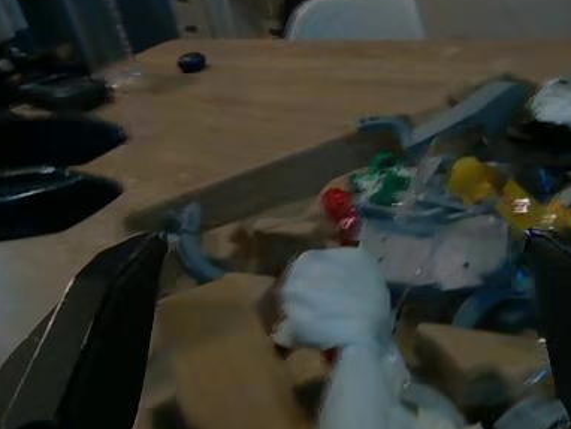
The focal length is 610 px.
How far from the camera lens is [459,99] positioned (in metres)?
0.433

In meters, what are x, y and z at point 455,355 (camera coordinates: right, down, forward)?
(0.067, 0.055, 0.239)

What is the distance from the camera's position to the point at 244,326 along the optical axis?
26.2cm

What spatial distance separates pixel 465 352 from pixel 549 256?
14.9 cm

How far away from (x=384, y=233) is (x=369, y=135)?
0.125 meters

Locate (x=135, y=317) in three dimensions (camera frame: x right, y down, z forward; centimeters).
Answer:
(-2.2, 1.5, 9.1)

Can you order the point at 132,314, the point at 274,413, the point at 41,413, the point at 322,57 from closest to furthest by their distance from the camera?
the point at 41,413 → the point at 132,314 → the point at 274,413 → the point at 322,57

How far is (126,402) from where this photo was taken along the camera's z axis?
8.6cm

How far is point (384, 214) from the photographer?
1.022 feet

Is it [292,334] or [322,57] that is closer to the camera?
[292,334]

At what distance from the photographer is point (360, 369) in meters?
0.230

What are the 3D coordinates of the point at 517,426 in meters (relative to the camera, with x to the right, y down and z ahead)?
(0.077, 0.070, 0.203)

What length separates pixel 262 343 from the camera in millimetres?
249

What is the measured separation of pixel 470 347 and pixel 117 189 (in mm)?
150

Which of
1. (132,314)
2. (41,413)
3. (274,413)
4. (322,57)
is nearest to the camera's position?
(41,413)

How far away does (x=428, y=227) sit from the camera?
29.9 cm

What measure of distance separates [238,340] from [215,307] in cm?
2.7

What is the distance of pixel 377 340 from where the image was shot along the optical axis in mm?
243

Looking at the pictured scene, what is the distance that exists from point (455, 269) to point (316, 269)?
0.064 meters

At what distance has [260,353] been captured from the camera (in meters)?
0.244

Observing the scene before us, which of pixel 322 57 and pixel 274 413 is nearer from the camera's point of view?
pixel 274 413

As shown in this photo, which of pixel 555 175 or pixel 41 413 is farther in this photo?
pixel 555 175

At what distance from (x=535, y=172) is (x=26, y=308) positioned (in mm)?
365
